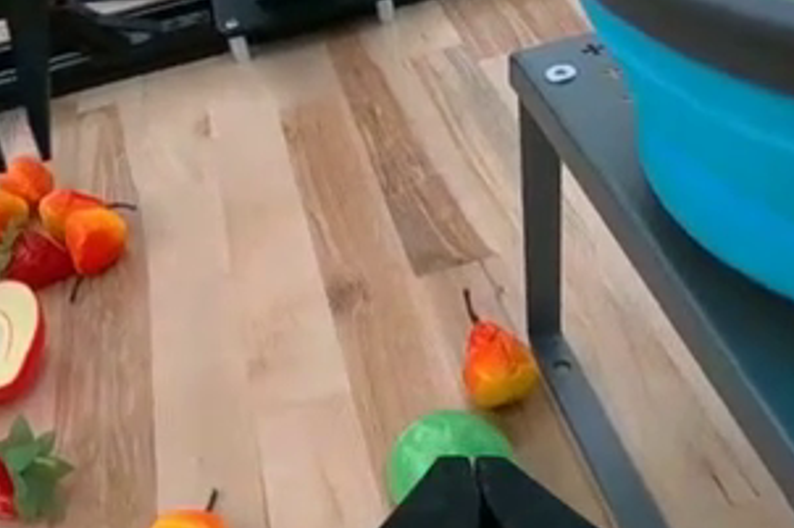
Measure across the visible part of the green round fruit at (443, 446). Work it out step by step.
Real size ≈ 4.4 cm
Endpoints: (384, 470), (492, 427)
Size in pixels = √((492 - 384)² + (470 - 427)²) = 116 px
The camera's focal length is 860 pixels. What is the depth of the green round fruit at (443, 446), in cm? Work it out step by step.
Distance = focal length × real size / size in pixels = 860 × 4.4 / 116 = 32.6 cm
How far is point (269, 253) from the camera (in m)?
0.45
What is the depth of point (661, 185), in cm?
18.8
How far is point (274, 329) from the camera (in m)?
0.41
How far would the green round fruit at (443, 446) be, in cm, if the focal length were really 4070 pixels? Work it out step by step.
Distance = focal length × real size / size in pixels = 4070 × 4.4 / 116 = 154.4 cm
